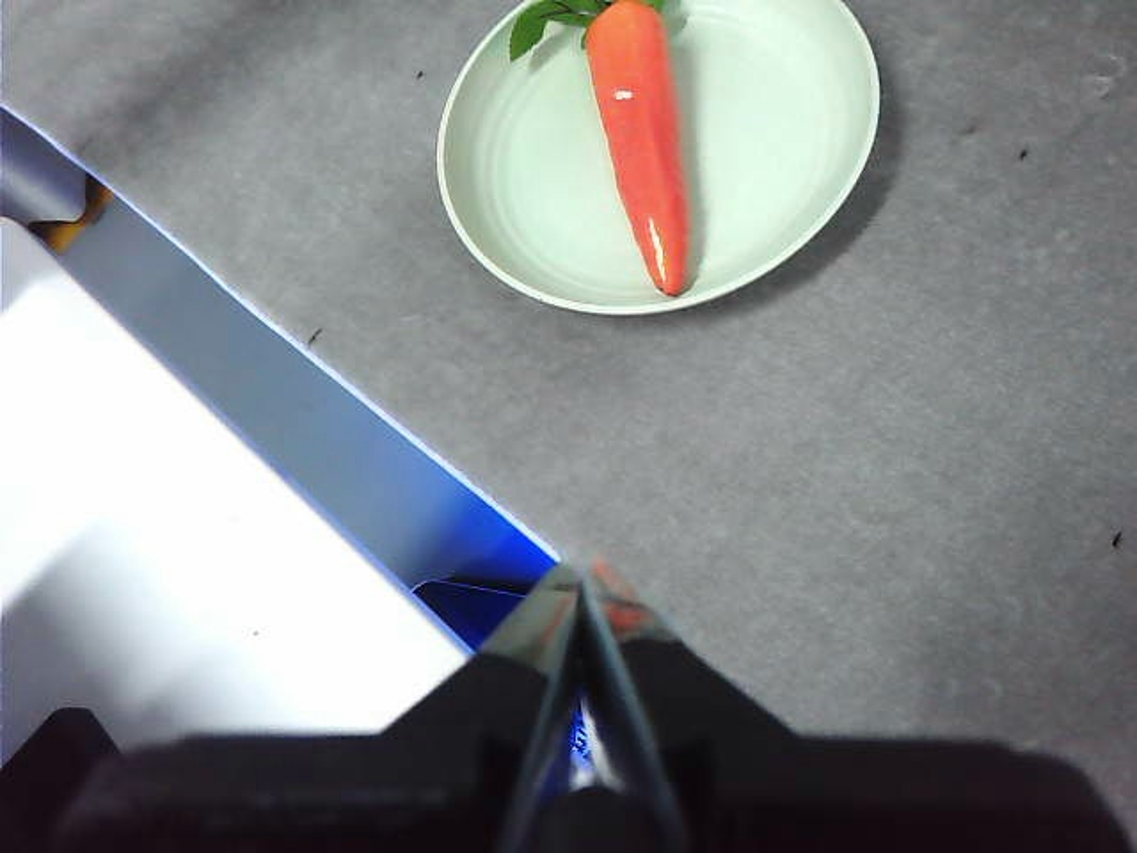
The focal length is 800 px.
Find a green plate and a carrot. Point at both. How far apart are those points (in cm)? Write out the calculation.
Green plate: at (766, 160), depth ≈ 36.3 cm
Carrot: at (644, 143), depth ≈ 34.8 cm
Difference in the image plane ≈ 5.7 cm
Depth difference = 36.3 - 34.8 = 1.5 cm
Total distance = √(difference in the image plane² + depth difference²) = √(5.7² + 1.5²) = 5.9 cm
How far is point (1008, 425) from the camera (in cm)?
30.4
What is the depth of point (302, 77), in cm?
45.3
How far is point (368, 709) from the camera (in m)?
0.343
